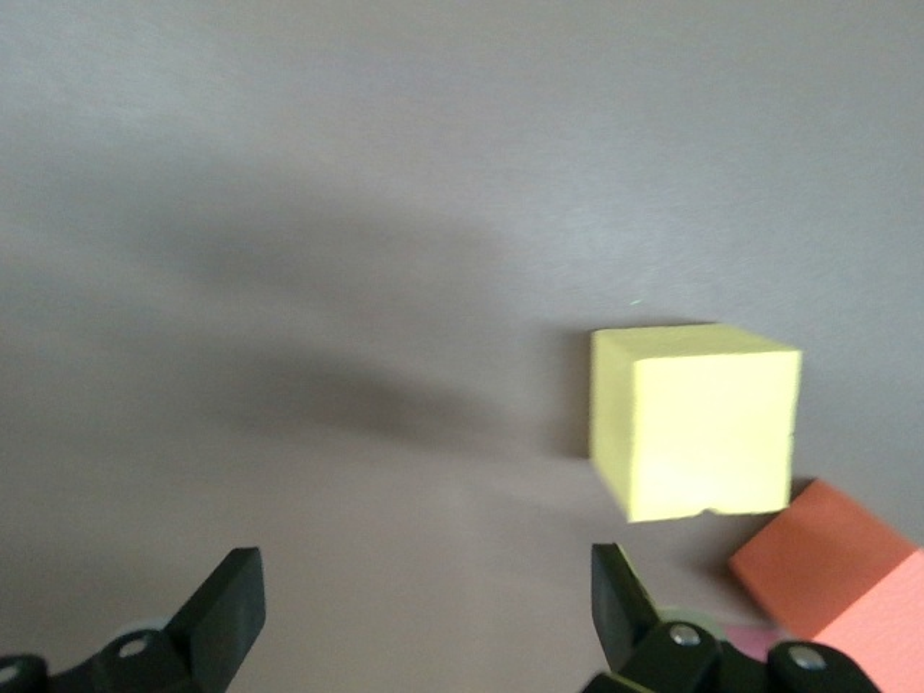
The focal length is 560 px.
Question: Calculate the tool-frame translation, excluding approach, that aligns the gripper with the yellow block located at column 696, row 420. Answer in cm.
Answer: 9.5 cm to the right; 2.9 cm up.

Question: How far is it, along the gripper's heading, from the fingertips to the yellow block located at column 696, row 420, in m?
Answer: Approximately 0.040 m.

